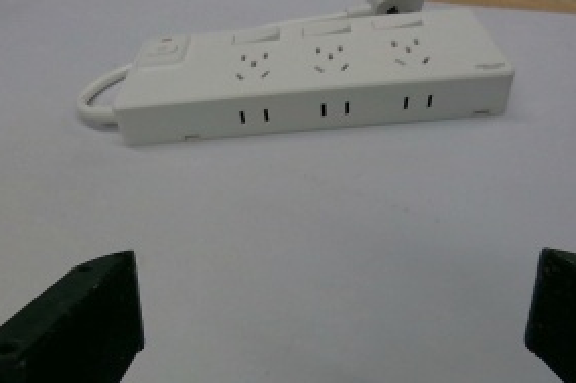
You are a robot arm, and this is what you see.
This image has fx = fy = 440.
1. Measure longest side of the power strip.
about 209 mm
